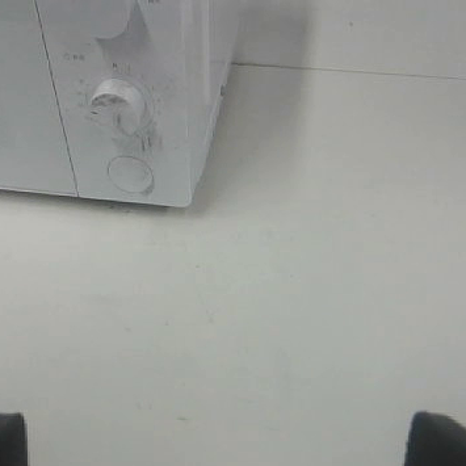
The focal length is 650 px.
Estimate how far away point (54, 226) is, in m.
0.535
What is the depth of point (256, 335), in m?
0.461
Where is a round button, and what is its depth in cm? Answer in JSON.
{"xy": [130, 173], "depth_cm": 50.5}
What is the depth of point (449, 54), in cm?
69.9
